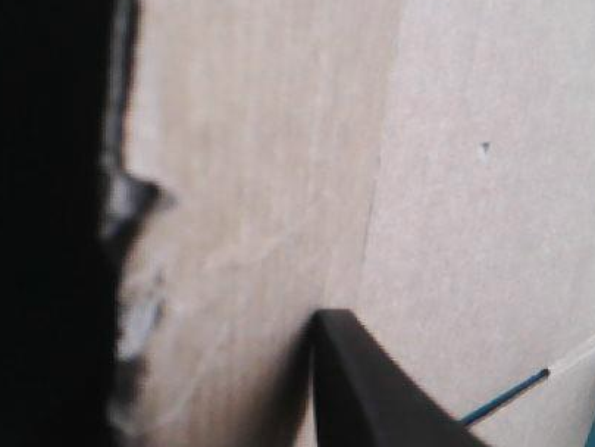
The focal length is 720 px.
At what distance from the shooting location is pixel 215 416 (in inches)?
3.49

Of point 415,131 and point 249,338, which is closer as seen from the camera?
point 249,338

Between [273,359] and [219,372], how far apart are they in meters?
0.02

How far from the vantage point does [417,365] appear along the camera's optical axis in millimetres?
191

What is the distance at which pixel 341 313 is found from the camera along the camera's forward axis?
0.383 ft

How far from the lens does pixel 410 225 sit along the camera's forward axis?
0.16 meters

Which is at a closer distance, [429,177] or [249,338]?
[249,338]

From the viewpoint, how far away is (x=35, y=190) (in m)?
0.09

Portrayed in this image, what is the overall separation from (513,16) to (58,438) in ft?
0.42

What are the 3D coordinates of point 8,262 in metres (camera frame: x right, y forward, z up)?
(-0.039, 0.095, -0.005)

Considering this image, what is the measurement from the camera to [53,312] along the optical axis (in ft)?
0.34

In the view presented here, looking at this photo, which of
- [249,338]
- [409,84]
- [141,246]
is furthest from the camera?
[409,84]

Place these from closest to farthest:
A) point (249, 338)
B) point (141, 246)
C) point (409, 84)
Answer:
point (141, 246)
point (249, 338)
point (409, 84)

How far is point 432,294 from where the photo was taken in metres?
0.18

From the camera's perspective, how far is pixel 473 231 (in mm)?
183

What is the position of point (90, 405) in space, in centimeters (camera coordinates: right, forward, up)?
(-2.5, 8.8, -2.2)

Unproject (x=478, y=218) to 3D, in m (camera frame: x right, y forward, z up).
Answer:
(0.044, 0.182, 0.001)

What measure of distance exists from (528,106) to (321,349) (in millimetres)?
99

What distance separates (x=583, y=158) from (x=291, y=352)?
0.13 metres

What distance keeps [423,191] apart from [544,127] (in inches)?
1.95

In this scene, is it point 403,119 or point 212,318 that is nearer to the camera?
point 212,318

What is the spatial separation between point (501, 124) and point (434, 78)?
0.114 feet

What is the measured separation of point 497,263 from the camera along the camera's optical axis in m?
0.20
